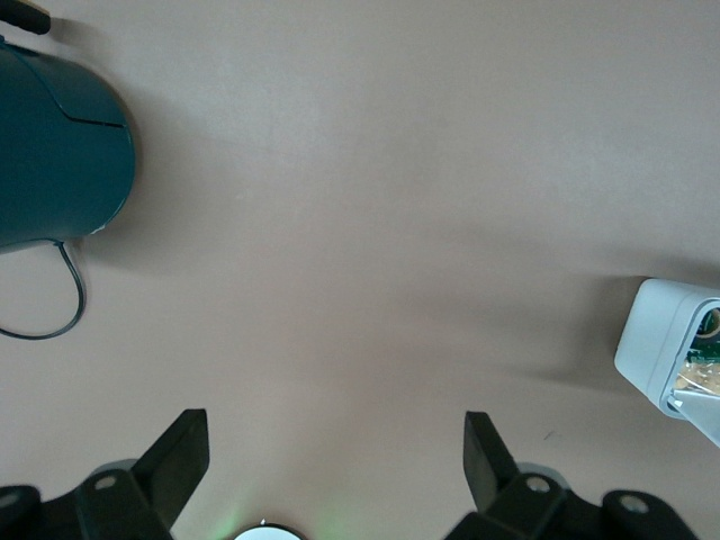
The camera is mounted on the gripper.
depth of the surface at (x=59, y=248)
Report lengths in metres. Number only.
0.606

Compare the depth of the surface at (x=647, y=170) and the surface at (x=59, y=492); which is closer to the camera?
surface at (x=647, y=170)

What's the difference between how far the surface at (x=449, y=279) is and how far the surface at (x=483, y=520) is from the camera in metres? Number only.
0.517

